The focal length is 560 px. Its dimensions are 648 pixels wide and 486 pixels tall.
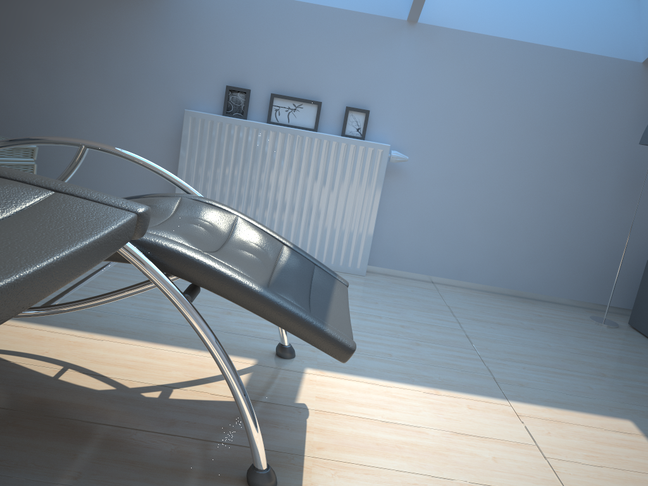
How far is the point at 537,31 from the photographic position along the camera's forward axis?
10.7 feet

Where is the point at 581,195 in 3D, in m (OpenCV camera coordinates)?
(1.57, -0.29, 3.42)

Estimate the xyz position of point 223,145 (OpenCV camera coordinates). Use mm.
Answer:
(-581, -566, 3250)

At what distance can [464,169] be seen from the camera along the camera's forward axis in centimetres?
339

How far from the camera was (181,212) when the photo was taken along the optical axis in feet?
5.72

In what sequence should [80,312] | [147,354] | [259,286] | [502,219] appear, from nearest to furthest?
[259,286]
[147,354]
[80,312]
[502,219]

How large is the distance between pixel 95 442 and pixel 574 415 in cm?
160

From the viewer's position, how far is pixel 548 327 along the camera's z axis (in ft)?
9.92

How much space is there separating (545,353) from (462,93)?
1.56 meters

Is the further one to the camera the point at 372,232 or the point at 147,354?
the point at 372,232

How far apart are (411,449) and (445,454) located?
0.33 ft

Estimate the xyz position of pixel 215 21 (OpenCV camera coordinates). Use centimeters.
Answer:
(-62, -127, 322)

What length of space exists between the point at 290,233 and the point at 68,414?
198cm

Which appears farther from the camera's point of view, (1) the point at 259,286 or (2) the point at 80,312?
(2) the point at 80,312

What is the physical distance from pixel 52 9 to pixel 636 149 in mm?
3521

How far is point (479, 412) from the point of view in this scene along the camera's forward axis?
1.92 m

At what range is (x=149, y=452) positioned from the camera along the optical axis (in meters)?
1.40

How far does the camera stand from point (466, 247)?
3.49 metres

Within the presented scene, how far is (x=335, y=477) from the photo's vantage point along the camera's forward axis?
4.70 feet

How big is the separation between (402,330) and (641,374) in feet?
3.62

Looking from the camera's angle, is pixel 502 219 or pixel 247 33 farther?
pixel 502 219

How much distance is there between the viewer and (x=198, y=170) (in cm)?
328

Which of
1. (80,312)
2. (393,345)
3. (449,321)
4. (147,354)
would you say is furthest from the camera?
(449,321)
